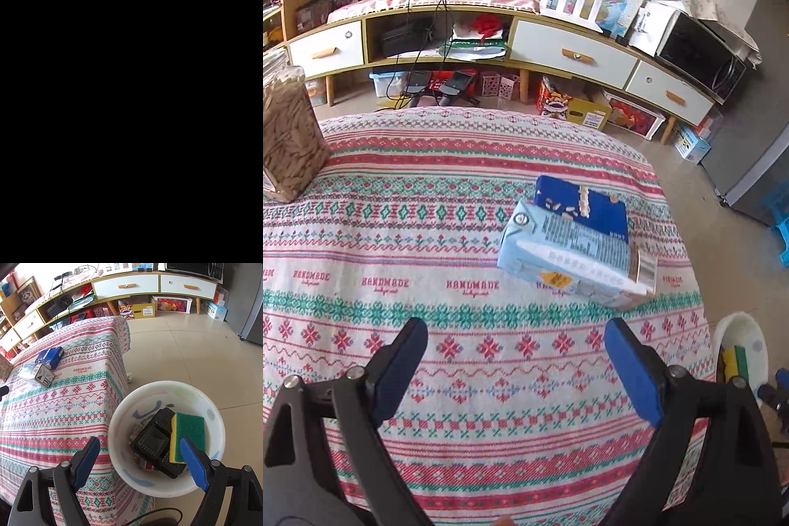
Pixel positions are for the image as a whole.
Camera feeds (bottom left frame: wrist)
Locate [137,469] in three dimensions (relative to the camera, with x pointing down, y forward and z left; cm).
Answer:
(13.7, 20.0, -0.9)

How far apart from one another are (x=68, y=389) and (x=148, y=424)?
167 mm

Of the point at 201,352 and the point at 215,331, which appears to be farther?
the point at 215,331

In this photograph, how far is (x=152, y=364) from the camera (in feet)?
2.030

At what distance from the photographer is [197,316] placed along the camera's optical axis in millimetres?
838

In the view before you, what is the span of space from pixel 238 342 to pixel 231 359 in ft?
0.990

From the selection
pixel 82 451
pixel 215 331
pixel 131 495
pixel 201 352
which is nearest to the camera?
pixel 82 451

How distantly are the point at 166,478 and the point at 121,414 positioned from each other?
146mm

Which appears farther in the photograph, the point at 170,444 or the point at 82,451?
the point at 170,444

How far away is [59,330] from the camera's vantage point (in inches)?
13.91

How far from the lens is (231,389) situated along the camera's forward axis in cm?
49.3

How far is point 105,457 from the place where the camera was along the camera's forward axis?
0.161 metres

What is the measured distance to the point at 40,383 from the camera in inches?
8.17

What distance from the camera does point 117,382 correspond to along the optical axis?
285mm

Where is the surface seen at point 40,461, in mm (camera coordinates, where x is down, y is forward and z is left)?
(115, 156, 167)

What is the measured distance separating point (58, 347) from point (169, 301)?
98.3 cm

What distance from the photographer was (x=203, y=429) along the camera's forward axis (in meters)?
0.187
